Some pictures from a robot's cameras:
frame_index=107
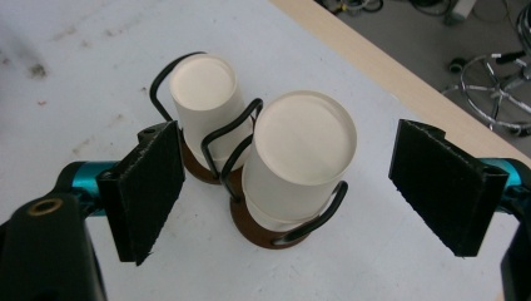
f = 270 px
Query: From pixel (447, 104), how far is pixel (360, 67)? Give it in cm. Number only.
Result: 13.7
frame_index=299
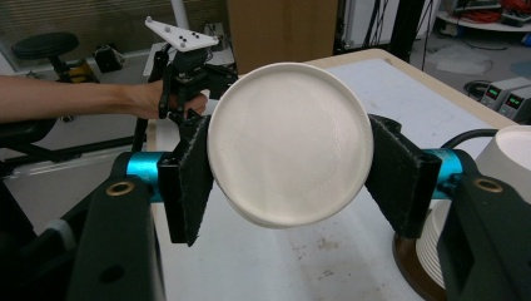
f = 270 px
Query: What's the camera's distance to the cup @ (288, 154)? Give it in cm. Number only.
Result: 9.8
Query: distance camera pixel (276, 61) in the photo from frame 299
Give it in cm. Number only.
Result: 208.1
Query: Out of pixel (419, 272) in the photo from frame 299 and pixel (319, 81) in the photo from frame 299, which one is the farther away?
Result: pixel (419, 272) in the photo from frame 299
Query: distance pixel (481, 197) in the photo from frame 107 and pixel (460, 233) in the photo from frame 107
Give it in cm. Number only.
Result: 1.3
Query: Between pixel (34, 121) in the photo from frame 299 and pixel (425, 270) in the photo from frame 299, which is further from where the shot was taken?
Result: pixel (34, 121) in the photo from frame 299
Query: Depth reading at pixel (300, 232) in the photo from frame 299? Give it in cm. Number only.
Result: 30.2
